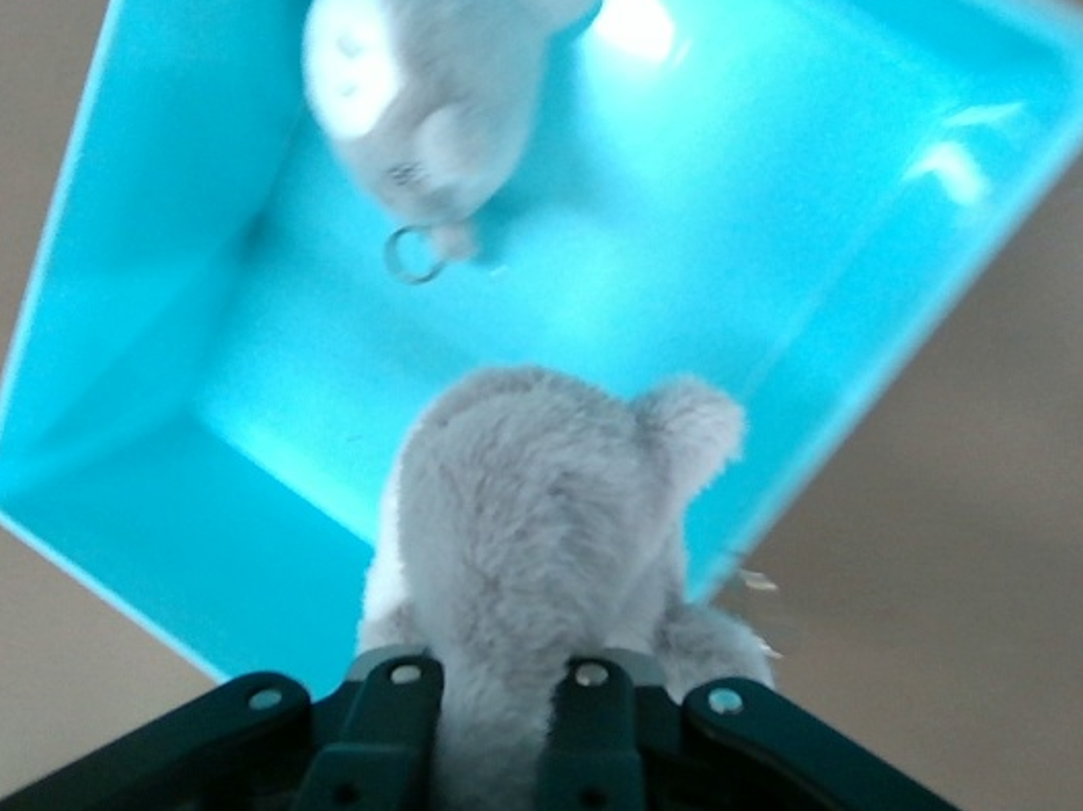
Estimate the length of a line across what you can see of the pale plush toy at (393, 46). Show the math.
Real size ≈ 8.0 cm
Edges: (310, 6), (535, 116)
Size in pixels = √((535 − 310)² + (116 − 6)²) = 250 px
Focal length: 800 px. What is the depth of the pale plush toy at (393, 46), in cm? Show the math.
Distance from the camera = focal length × real size ÷ size in pixels = 800 × 8.0 ÷ 250 = 25.6 cm
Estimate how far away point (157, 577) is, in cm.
31.8
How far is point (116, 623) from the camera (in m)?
0.45
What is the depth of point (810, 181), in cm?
28.9
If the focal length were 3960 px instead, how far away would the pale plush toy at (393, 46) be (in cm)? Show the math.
Distance from the camera = focal length × real size ÷ size in pixels = 3960 × 8.0 ÷ 250 = 126.7 cm
